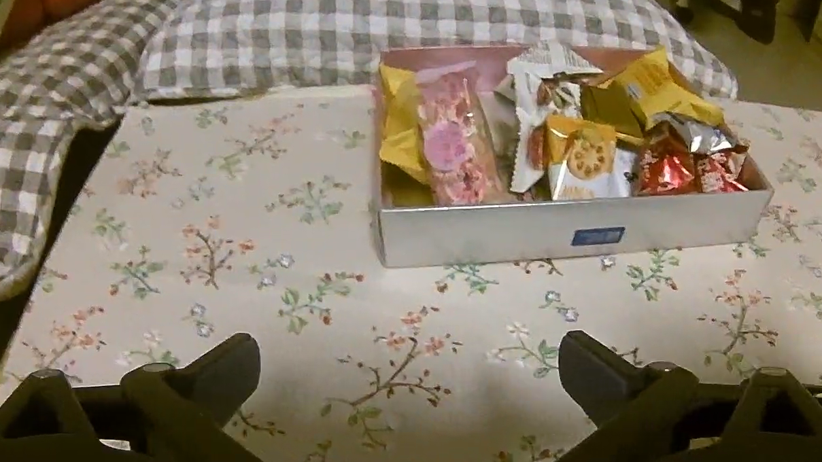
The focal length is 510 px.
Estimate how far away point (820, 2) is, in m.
1.39
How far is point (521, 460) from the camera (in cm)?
20.9
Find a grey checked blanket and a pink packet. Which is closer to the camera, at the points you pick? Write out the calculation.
Grey checked blanket: pixel (275, 18), depth ≈ 41.5 cm
Pink packet: pixel (460, 153), depth ≈ 27.7 cm
Depths: 27.7 < 41.5
Closer: pink packet
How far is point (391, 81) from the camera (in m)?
0.35
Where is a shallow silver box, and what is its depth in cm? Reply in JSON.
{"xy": [546, 229], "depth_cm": 27.4}
